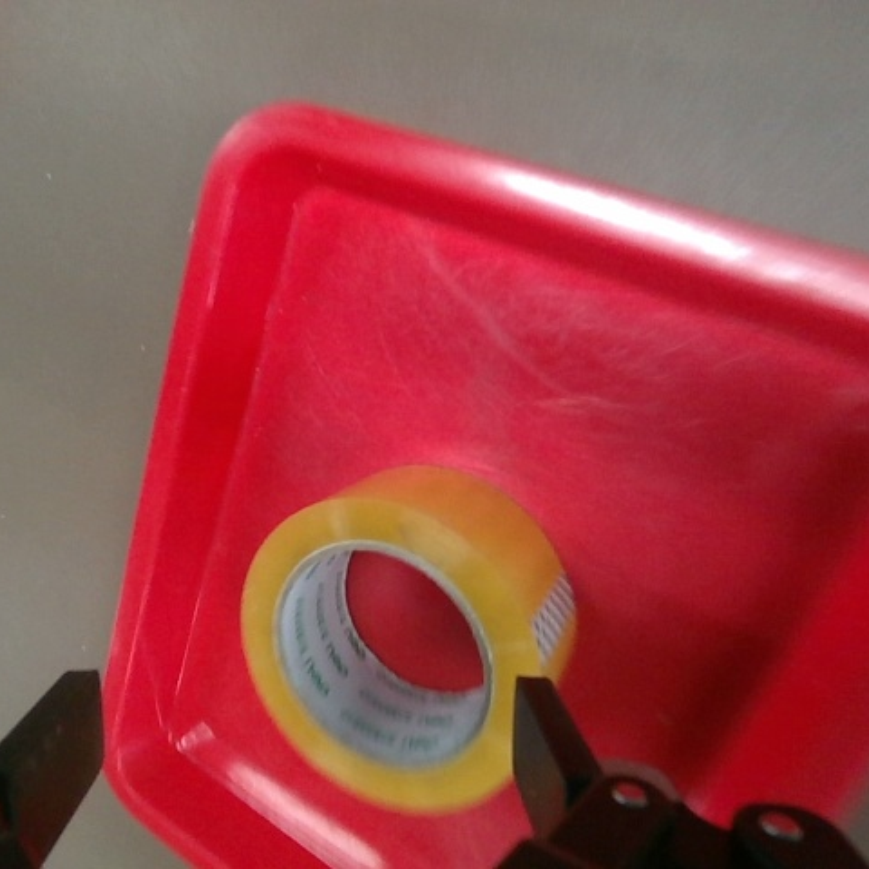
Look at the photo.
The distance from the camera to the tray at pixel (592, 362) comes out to 23.1 cm.
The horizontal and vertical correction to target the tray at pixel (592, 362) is 8.8 cm to the right and 7.6 cm up.
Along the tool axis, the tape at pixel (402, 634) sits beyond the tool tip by 12.0 cm.
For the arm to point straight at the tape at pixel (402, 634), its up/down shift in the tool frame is 3.5 cm down.
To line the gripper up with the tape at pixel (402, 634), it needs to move 2.9 cm to the right.
